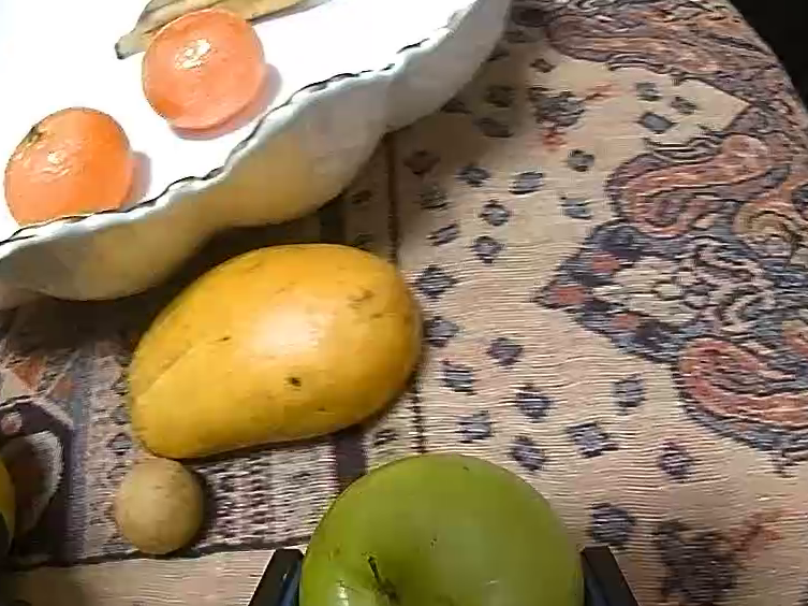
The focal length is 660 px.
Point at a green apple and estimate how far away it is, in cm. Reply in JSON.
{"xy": [439, 588], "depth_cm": 9.2}
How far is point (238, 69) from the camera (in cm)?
19.6
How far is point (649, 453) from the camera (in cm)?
14.8
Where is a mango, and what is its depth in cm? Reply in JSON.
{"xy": [283, 341], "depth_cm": 13.8}
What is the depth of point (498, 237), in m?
0.182
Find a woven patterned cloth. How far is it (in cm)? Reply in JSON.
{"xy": [630, 239], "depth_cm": 17.5}
